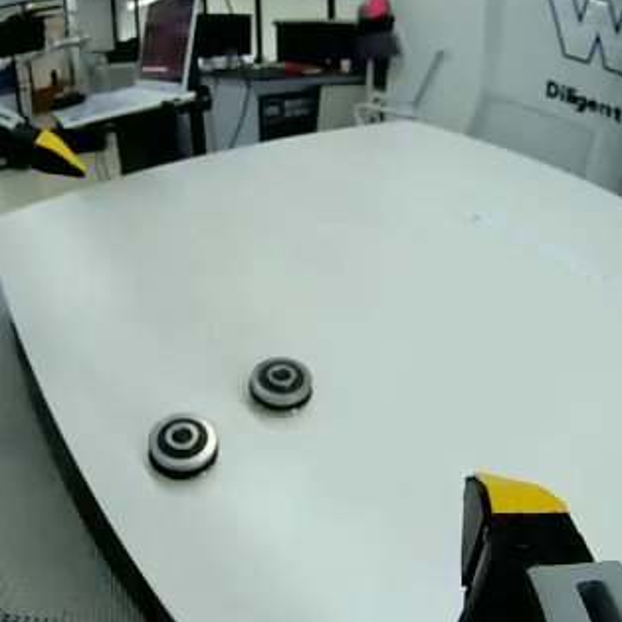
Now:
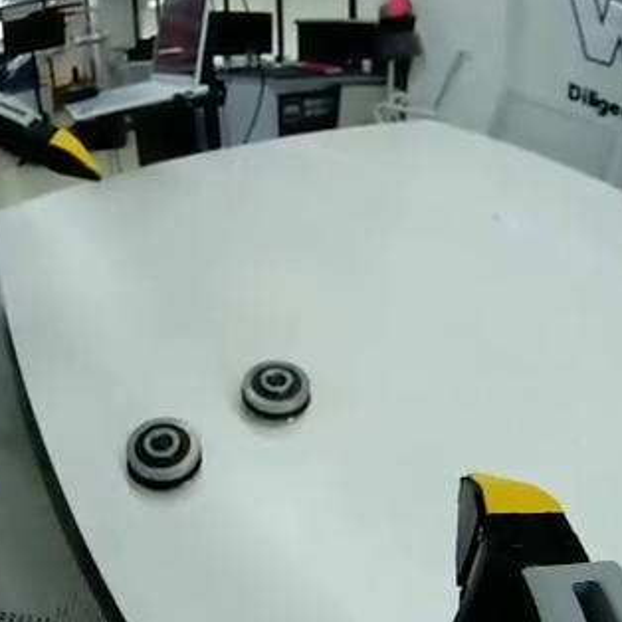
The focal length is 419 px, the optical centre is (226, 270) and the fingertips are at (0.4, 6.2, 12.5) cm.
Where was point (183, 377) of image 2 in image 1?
[187, 374]
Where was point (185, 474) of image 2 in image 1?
[203, 464]
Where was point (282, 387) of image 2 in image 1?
[286, 381]
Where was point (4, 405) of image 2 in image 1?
[4, 406]
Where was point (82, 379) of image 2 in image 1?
[93, 377]
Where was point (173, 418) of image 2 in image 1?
[191, 413]
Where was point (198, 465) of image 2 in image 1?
[215, 456]
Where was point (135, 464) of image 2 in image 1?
[157, 455]
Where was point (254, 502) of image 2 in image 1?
[267, 492]
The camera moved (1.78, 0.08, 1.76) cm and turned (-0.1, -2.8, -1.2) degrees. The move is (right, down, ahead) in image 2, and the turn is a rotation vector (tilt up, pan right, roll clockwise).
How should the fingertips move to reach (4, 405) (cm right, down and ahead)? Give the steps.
In image 1: (4, 406)
Lens distortion: too large to triangulate
Estimated depth ≈ 28.2 cm
Right of the camera ≈ -17.3 cm
Down from the camera ≈ 10.5 cm
From the fingertips = (right, down, depth) - fingertips = (-17.3, 10.5, 28.2) - (0.4, 6.2, 12.5) = (-17.7, 4.3, 15.7) cm
Between the fingers? no
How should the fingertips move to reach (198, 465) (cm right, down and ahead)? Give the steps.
In image 1: (215, 456)
Lens distortion: noticeable, but triangulation still works here
Corrected for the turn = (215, 456) rotated by (0.1, 2.8, 1.2) degrees = (232, 455)
Parallax in x = 232 - 198 = 34 px
Pixels from centre = 232 - 226 = 6 px
Depth = (focal length * move right - pixels from centre * move ahead) / parallax = (419 * 1.78 - 6 * 1.76) / 34 = (745.82 - 10.56) / 34 = 735.26 / 34 = 21.6 cm
Right of the camera ≈ -1.6 cm
Down from the camera ≈ 10.9 cm
From the fingertips = (right, down, depth) - fingertips = (-1.6, 10.9, 21.6) - (0.4, 6.2, 12.5) = (-2.0, 4.7, 9.1) cm
Between the fingers? no
